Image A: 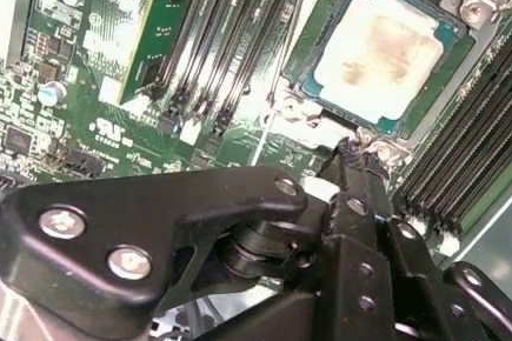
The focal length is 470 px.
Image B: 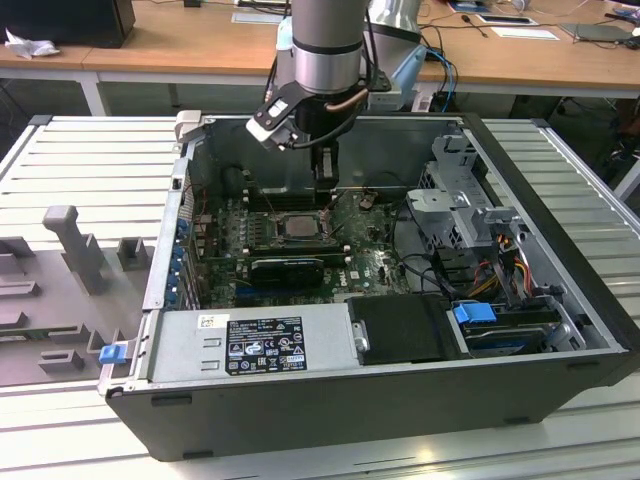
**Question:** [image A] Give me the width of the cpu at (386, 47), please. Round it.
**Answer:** 4 cm

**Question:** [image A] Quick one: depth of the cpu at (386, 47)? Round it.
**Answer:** 19 cm

